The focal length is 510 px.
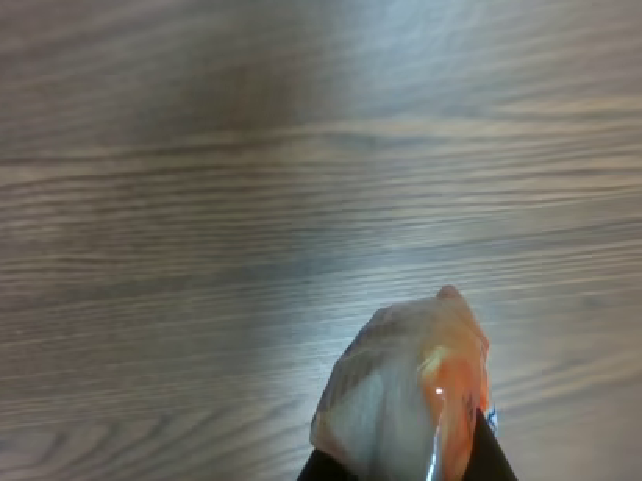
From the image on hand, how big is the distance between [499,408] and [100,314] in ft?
0.823

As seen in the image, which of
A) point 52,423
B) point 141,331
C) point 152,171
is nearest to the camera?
point 152,171

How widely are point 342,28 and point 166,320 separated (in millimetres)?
185

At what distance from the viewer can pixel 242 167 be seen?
0.271 metres

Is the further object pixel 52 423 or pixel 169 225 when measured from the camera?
pixel 52 423

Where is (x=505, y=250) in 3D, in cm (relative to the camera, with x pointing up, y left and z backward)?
(-0.6, -10.8, -28.5)

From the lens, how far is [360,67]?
25.3cm

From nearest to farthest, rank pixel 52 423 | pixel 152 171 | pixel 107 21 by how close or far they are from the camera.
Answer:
pixel 107 21 → pixel 152 171 → pixel 52 423

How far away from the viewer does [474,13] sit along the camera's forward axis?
24.3 cm

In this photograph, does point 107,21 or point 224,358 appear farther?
point 224,358

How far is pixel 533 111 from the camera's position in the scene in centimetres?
25.8

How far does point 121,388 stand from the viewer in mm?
316

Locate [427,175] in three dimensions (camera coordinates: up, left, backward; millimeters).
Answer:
(35, -58, -270)

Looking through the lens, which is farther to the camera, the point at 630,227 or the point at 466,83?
the point at 630,227

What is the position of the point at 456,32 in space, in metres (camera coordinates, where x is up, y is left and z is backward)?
(0.103, -0.067, -0.246)

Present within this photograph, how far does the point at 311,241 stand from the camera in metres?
0.284

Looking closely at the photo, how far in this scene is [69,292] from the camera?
0.295 m

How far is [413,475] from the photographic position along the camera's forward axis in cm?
6.6

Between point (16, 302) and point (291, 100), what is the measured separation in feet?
0.607

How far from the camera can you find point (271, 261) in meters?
0.289

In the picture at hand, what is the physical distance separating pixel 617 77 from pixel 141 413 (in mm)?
334

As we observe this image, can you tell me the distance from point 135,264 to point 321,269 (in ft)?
0.326

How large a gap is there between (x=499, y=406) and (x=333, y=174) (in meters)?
0.191
